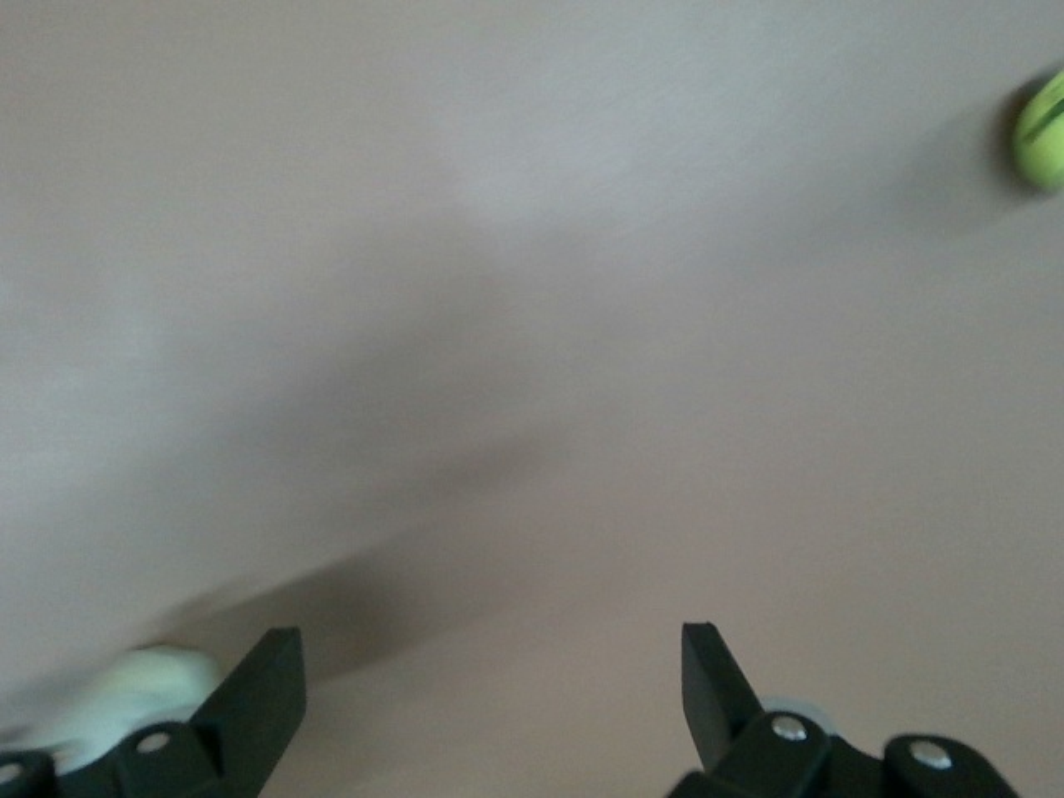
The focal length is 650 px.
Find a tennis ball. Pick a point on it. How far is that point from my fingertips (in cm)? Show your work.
Where the fingertips would meet: at (493, 635), depth ≈ 16.4 cm
Tennis ball: at (1036, 167), depth ≈ 34.7 cm
Ahead = object depth − fingertip depth = 34.7 − 16.4 = 18.3 cm
Right of the fingertips ≈ 28.3 cm
Down from the fingertips ≈ -18.8 cm
Distance = √(ahead² + right² + down²) = √(18.3² + 28.3² + (-18.8)²) = 38.6 cm
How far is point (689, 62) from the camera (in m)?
0.351
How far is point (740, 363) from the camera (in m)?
0.399
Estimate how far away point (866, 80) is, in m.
0.355
